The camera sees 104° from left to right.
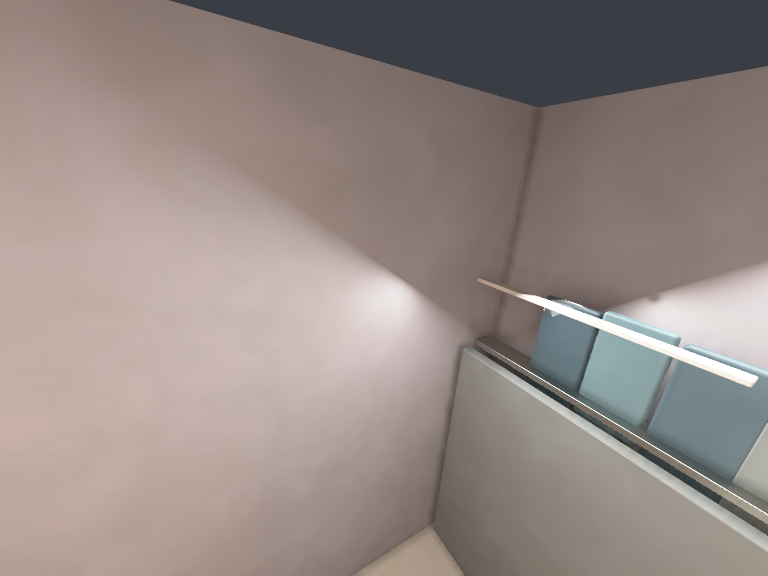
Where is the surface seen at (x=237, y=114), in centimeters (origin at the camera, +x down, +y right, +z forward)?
(-48.3, -40.8, 84.0)

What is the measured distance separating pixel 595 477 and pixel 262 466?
1297mm

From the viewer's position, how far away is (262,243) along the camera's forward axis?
0.980m

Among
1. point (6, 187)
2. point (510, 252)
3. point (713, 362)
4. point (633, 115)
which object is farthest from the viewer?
point (510, 252)

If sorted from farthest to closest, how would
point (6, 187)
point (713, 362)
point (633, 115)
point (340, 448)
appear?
point (340, 448), point (633, 115), point (713, 362), point (6, 187)

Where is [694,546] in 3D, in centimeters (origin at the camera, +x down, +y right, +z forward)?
(76.8, 92.3, 89.7)

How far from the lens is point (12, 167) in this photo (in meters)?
0.666

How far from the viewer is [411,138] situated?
3.714 ft

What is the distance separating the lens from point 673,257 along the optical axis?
1070 mm

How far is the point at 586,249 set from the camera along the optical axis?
1.311 m

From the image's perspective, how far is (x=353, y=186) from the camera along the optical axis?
1076mm

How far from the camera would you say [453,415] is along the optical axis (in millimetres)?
1783

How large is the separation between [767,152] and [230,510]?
220.3cm

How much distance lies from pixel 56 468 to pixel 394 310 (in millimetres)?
1191

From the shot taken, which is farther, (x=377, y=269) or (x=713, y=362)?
(x=377, y=269)

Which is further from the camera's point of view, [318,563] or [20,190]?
[318,563]

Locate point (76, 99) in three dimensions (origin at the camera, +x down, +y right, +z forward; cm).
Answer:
(-42.6, -69.4, 68.2)

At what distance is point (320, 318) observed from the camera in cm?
117.5

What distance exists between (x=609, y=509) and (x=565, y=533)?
10.93 inches

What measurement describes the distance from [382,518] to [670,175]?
7.166 ft

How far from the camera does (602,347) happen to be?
3.743 ft

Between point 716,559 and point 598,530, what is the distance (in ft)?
1.112

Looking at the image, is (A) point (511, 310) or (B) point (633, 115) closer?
(B) point (633, 115)
